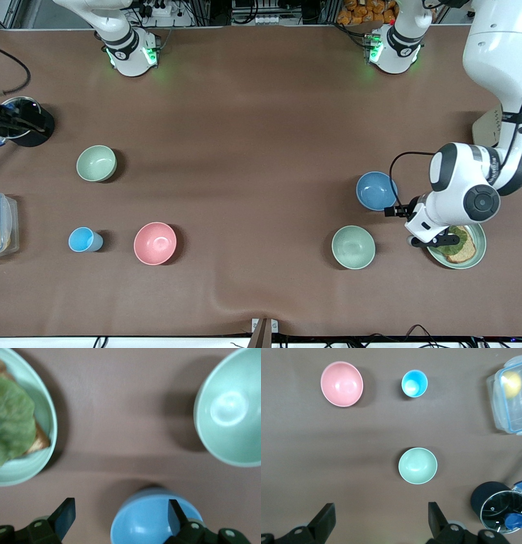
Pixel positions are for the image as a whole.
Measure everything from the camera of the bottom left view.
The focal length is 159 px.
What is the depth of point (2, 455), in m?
0.209
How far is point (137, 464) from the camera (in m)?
0.255
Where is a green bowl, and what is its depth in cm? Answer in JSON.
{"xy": [232, 409], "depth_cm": 21.7}
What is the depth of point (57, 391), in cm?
22.1
